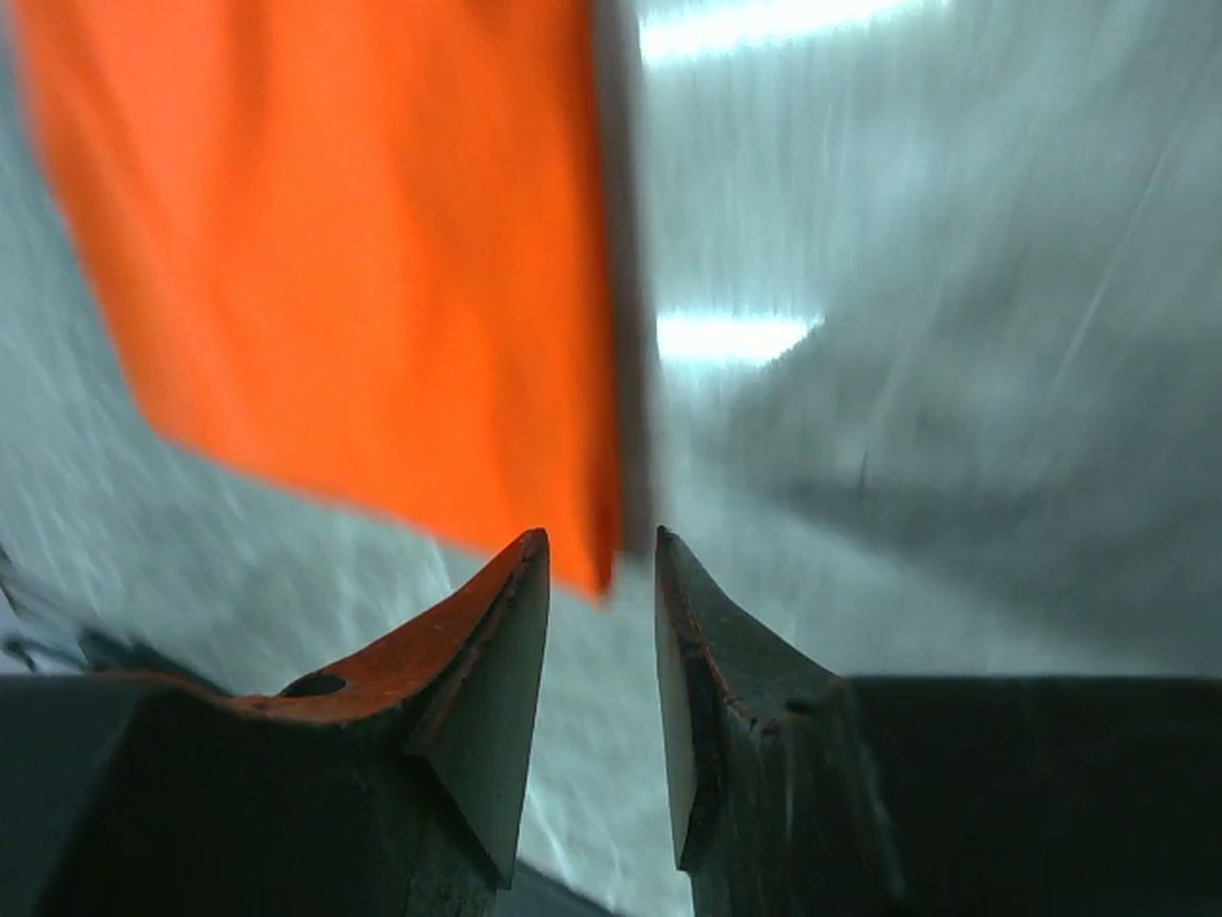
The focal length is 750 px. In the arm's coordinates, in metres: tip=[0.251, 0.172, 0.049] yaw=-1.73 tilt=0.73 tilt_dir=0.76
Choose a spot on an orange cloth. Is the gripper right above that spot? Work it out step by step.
Orange cloth: at (333, 201)
Going straight down, the gripper lands at: (686, 484)
Offset right in the picture ≈ -0.082 m
Offset up in the picture ≈ 0.059 m
Picture right, in the arm's axes = (cos(yaw), sin(yaw)) = (cos(-1.73), sin(-1.73)) = (-0.159, -0.987)
Picture up, in the arm's axes = (-sin(yaw), cos(yaw)) = (0.987, -0.159)
Move = offset right × picture right + offset up × picture up = -0.082 × (-0.159, -0.987) + 0.059 × (0.987, -0.159) = (0.071, 0.072) m
New position = tip + move = (0.251, 0.172) + (0.071, 0.072) = (0.322, 0.244) m
Distance to move = √(0.071² + 0.072²) = 0.101 m
Lined up (within 0.02 m)? 0.101 ≥ 0.02, so no
